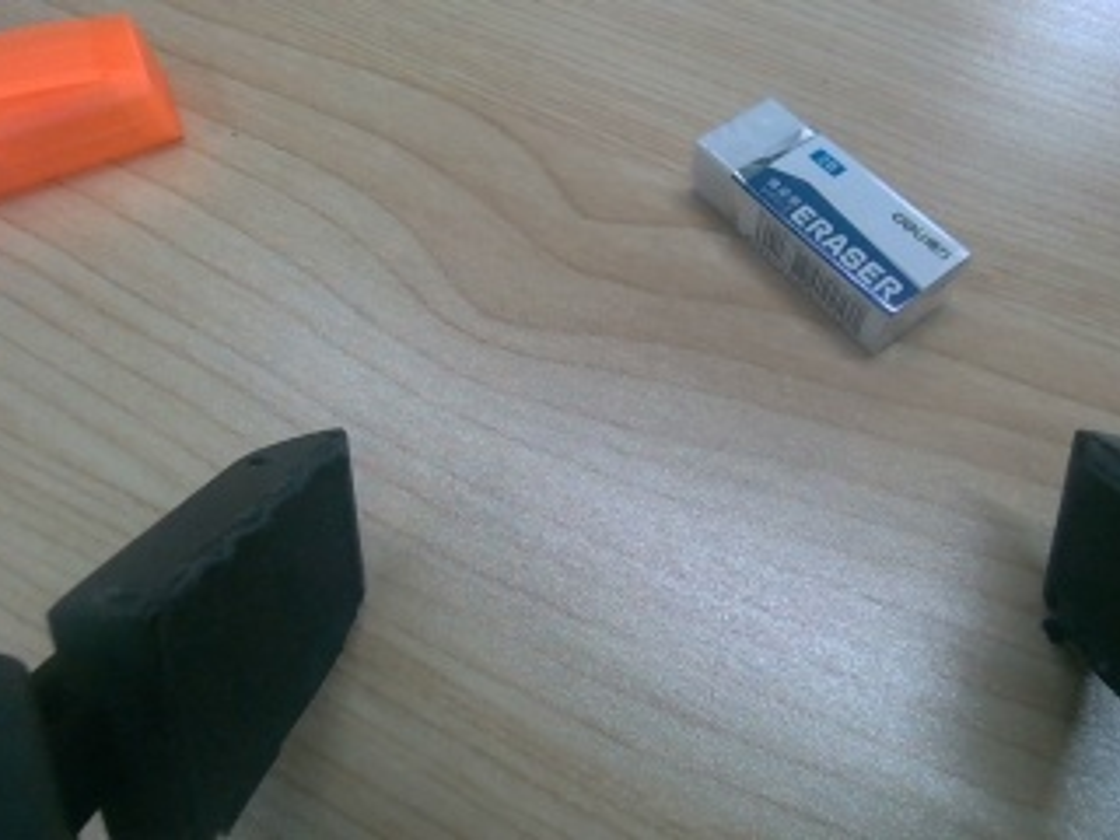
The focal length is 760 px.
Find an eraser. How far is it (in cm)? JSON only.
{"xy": [834, 229], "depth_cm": 11.3}
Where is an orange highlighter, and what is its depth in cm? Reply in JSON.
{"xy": [36, 103], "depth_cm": 12.3}
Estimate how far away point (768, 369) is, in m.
0.115
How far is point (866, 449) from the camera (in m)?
0.108
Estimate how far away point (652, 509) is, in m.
0.105
